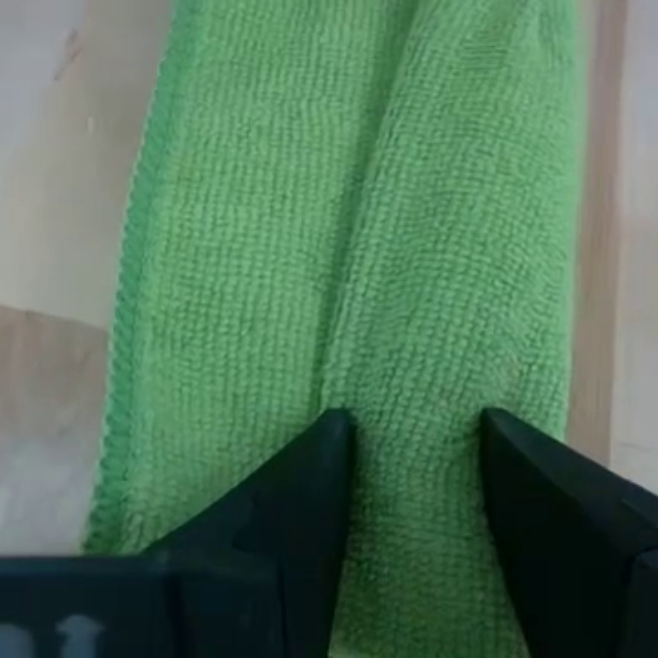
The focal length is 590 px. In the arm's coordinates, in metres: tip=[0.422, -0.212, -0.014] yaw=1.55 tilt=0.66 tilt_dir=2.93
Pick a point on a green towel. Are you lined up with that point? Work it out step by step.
Green towel: at (350, 229)
Going straight down, the gripper lands at: (407, 438)
Offset right in the image ≈ -0.011 m
Offset up in the image ≈ 0.039 m
Image right, in the arm's axes = (cos(yaw), sin(yaw)) = (cos(1.55), sin(1.55)) = (0.021, 1.000)
Image up, in the arm's axes = (-sin(yaw), cos(yaw)) = (-1.000, 0.021)
Move = offset right × image right + offset up × image up = -0.011 × (0.021, 1.000) + 0.039 × (-1.000, 0.021) = (-0.039, -0.010) m
Target = tip + move = (0.422, -0.212) + (-0.039, -0.010) = (0.383, -0.222) m
Length of the move = √((-0.039)² + (-0.010)²) = 0.040 m
Lined up (within 0.02 m)? 0.040 ≥ 0.02, so no
